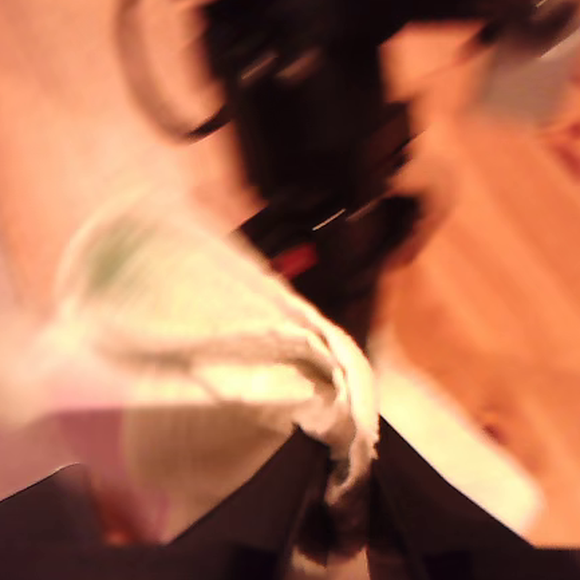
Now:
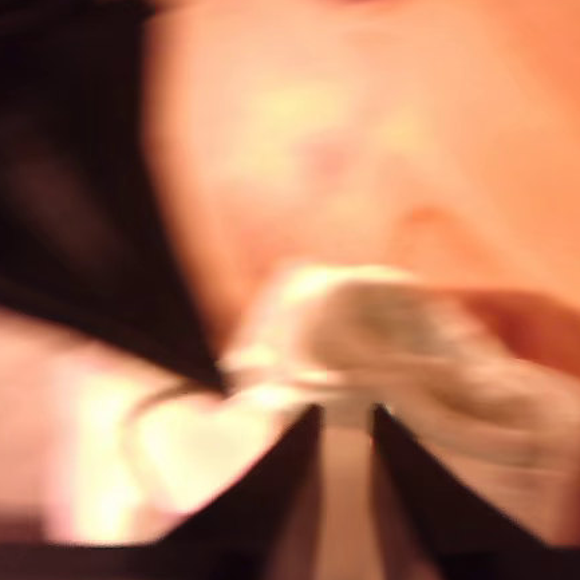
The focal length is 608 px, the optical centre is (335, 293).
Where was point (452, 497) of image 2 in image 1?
on the gripper
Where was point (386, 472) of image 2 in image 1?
on the gripper
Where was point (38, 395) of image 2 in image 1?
out of view
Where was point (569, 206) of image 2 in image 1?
[468, 253]
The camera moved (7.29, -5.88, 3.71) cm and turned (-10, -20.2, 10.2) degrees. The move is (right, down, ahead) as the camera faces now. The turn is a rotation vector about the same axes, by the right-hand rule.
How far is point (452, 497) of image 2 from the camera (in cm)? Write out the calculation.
Match in image 1: it moves with the camera, so can't triangulate
Depth by eye ≈ 9.1 cm
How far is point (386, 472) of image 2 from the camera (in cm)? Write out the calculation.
Match in image 1: it moves with the camera, so can't triangulate
Depth by eye ≈ 10.2 cm
